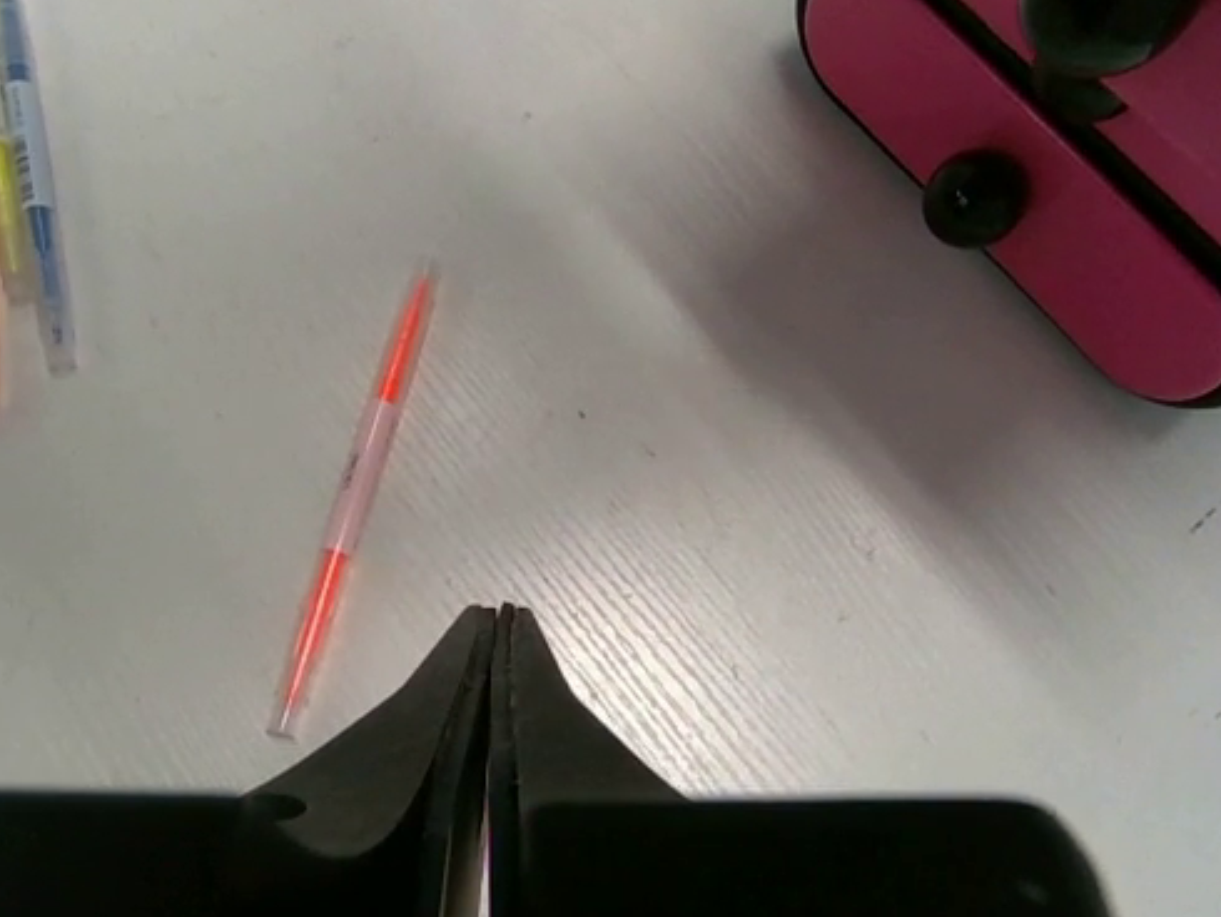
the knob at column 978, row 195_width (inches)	1.2
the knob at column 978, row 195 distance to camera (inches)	11.6
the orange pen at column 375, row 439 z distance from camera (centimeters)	29.1
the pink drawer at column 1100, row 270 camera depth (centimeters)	29.2
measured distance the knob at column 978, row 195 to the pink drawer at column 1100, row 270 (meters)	0.043
